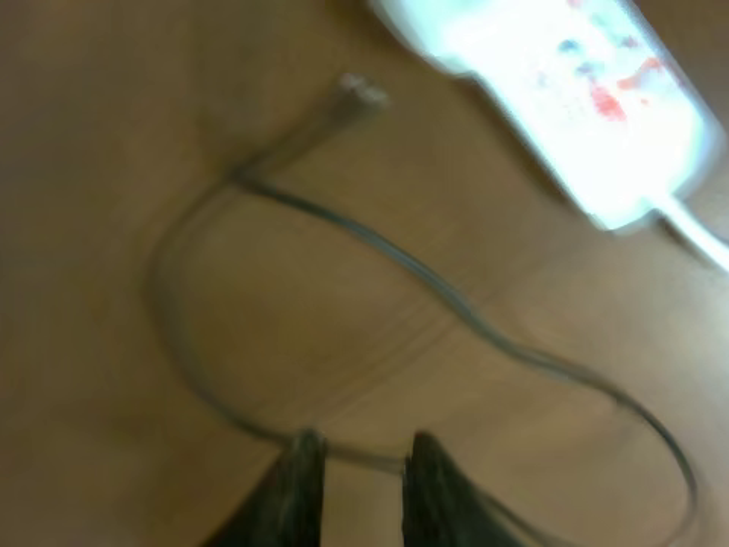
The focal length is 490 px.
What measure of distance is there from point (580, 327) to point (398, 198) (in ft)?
0.41

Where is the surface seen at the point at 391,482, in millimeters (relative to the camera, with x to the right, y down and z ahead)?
(17, 136, 320)

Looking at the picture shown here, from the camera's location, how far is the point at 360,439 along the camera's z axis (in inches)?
12.40

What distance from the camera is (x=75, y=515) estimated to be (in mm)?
372

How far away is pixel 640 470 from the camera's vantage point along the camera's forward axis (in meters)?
0.29

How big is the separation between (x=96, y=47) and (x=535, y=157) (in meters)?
0.25

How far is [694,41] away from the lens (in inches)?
9.10

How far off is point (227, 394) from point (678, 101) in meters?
0.30

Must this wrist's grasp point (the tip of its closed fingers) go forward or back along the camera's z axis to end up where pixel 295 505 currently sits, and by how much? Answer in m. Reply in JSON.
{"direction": "back", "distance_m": 0.030}

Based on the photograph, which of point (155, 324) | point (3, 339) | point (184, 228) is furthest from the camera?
point (3, 339)

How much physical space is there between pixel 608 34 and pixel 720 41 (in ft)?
0.21

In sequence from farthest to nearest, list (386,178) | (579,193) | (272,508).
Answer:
(386,178), (579,193), (272,508)

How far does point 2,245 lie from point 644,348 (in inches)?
15.81

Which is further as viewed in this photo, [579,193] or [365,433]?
[365,433]

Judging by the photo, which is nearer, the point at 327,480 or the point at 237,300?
the point at 237,300

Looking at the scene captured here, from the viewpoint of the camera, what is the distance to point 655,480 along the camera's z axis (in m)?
0.29

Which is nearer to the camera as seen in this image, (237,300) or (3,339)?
(237,300)

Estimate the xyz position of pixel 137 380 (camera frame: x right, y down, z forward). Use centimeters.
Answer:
(-15.2, 7.2, 33.2)

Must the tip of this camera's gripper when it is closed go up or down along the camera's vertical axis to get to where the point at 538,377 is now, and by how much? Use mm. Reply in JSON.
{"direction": "down", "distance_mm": 26}

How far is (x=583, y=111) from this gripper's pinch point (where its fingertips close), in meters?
0.20

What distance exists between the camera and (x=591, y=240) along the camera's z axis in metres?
0.26

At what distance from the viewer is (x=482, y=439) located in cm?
30.2

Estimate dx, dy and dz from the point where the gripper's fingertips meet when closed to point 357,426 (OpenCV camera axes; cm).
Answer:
(-0.5, 6.2, 21.8)

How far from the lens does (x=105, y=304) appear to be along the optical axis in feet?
1.05

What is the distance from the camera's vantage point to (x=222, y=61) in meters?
0.27

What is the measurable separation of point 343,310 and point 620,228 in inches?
6.24

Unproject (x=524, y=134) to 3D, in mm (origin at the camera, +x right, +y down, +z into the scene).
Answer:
(83, -72, 254)
